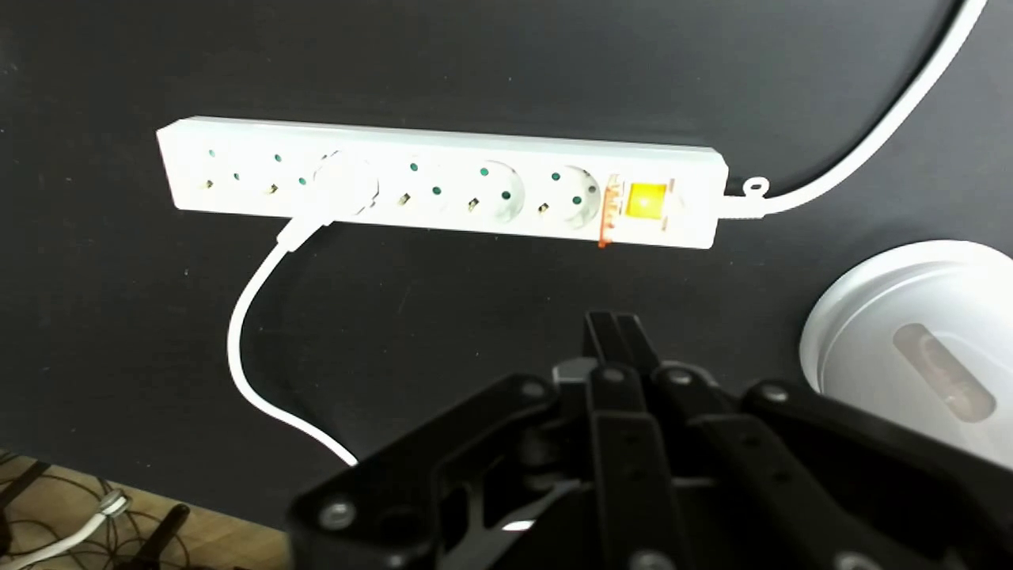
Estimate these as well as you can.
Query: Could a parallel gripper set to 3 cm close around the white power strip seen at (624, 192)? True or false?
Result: false
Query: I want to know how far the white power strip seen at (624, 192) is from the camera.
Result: About 320 mm.
